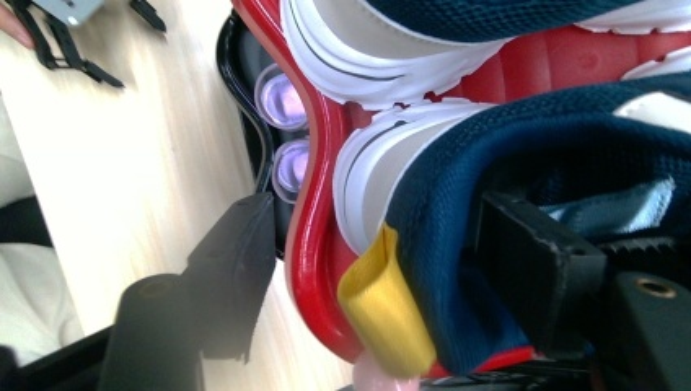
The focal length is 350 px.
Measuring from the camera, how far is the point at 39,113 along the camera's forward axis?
388mm

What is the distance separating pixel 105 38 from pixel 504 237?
48.5cm

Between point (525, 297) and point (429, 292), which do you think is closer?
point (525, 297)

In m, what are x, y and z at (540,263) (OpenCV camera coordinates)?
(0.041, 0.014, 0.074)

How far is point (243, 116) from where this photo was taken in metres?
0.45

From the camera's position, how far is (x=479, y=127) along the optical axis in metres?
0.12

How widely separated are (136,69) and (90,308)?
291 millimetres

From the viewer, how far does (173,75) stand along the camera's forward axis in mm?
428

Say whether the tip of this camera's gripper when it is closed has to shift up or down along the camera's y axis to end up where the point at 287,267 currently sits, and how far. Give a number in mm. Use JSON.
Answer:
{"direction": "down", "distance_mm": 27}

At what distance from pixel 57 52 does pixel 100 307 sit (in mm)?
292

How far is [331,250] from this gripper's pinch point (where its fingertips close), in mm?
66

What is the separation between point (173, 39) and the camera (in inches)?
16.69

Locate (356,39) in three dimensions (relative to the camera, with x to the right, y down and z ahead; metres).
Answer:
(0.005, -0.059, 0.133)

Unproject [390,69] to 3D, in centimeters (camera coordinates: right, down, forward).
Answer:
(1.8, -5.0, 14.0)

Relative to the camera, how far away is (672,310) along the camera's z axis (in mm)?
58

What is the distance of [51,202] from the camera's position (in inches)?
15.69

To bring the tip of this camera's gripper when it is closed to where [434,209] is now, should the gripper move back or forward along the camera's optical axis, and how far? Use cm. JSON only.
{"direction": "back", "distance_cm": 2.5}

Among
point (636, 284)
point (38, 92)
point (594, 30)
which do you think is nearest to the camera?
point (636, 284)

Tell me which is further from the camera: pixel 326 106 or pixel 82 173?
pixel 82 173

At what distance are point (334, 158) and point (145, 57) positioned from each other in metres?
0.37

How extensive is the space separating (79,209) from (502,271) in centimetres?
47.2

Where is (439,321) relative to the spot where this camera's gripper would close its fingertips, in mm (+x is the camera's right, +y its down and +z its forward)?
(20, 31, -4)

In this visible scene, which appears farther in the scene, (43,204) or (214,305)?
(43,204)

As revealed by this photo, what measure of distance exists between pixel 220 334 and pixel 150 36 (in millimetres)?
455

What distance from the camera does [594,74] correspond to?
0.15 metres

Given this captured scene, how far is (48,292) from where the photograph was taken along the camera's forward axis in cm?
45.8

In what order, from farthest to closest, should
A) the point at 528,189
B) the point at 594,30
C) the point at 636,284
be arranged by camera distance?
the point at 594,30
the point at 528,189
the point at 636,284
